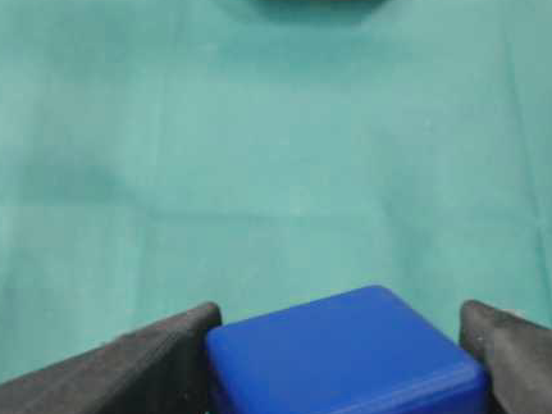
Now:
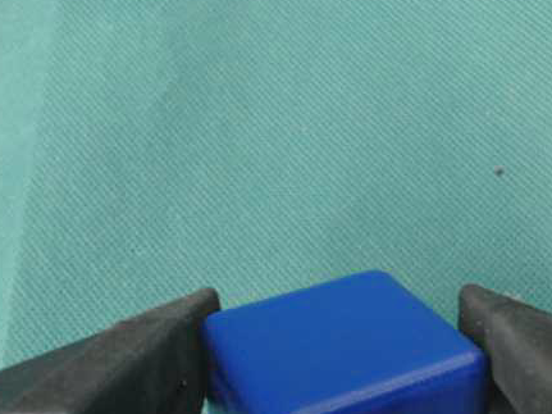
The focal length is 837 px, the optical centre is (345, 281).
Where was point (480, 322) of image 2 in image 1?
on the gripper
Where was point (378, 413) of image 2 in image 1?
moved
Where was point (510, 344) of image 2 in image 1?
on the gripper
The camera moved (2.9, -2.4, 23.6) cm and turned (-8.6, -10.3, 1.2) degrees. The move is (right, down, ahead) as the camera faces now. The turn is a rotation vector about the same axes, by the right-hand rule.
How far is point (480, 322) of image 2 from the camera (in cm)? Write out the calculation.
Same point in image 1: it moves with the camera, so can't triangulate
Depth ≈ 13.7 cm
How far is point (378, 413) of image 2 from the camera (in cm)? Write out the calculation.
Same point in image 1: it moved, so can't triangulate
Depth ≈ 12.9 cm
